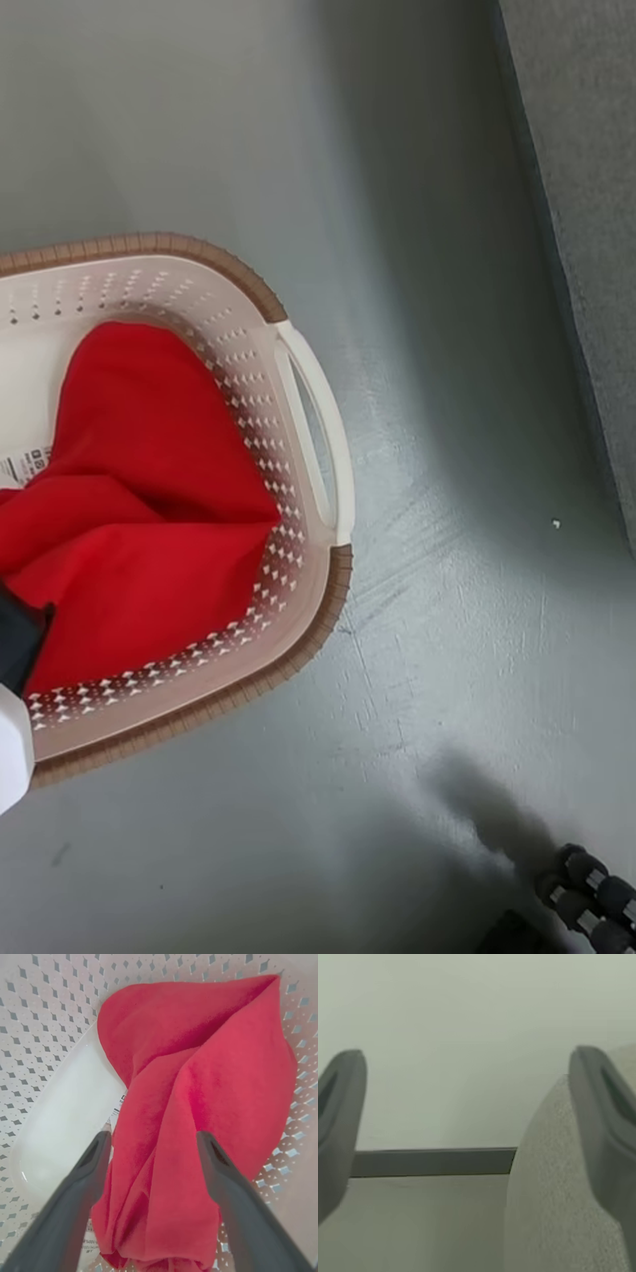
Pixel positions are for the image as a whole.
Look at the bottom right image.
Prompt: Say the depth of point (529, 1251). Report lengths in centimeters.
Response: About 37.4 centimeters from the camera.

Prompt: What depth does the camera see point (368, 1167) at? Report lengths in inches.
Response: It's about 30.7 inches away.

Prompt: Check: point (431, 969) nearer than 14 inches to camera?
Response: No

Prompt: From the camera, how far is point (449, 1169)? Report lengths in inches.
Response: It's roughly 31.2 inches from the lens.

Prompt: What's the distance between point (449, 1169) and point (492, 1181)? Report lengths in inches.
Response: Just about 2.7 inches.

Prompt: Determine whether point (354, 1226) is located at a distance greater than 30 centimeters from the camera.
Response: Yes

